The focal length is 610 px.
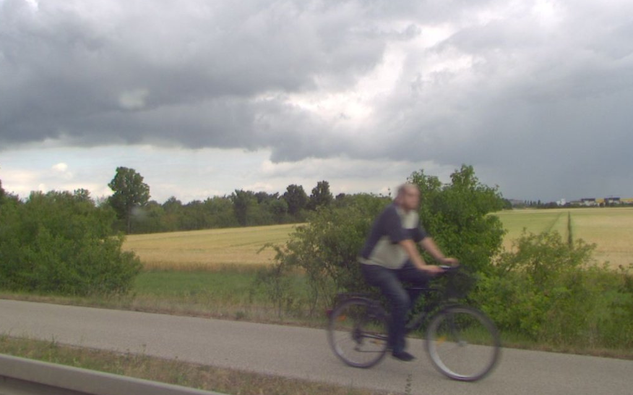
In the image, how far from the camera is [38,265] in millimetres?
13864

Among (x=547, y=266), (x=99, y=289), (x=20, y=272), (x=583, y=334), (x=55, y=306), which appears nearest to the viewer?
(x=583, y=334)

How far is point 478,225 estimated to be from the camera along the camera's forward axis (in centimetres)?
972

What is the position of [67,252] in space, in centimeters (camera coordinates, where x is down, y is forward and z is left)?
(120, 1336, 563)

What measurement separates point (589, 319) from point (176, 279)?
18.8m

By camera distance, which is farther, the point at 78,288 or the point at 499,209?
the point at 78,288

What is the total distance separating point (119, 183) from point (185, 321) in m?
73.4

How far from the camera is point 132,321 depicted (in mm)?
9235

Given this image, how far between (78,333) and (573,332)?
22.2 ft

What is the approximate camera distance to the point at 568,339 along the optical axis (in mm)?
8337

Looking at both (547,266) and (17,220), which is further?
(17,220)

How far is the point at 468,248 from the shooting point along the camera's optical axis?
30.0 ft

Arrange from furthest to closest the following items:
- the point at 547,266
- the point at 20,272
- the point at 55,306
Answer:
the point at 20,272, the point at 55,306, the point at 547,266

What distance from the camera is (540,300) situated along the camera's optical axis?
8.24 metres

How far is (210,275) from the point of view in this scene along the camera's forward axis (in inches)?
990

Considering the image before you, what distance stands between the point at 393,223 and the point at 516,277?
414cm

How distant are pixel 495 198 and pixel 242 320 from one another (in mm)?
4376

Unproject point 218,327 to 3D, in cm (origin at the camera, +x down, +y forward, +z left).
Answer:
(183, 874, 143)

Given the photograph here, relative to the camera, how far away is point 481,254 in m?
8.73

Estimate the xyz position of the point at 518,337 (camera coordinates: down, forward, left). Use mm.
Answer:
(1778, 8064, -2629)

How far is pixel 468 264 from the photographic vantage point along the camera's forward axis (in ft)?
29.6

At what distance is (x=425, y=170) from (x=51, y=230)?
9.21 m

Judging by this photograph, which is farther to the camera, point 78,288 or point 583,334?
point 78,288
